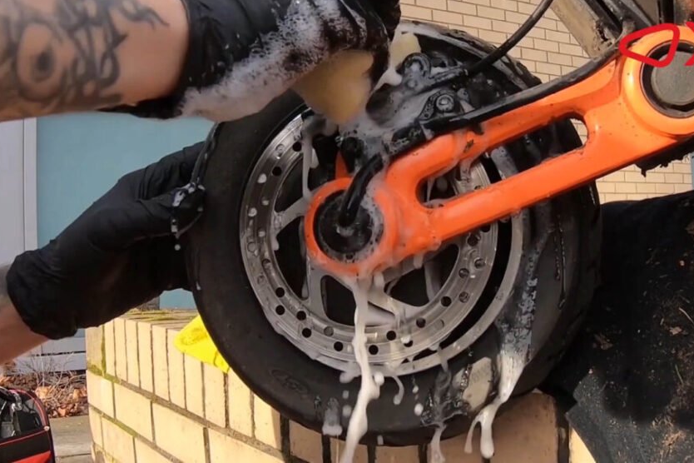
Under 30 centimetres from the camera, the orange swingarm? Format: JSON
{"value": false}

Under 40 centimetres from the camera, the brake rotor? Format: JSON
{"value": false}

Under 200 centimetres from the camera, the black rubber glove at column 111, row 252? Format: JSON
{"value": true}

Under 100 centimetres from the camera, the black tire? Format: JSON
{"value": true}

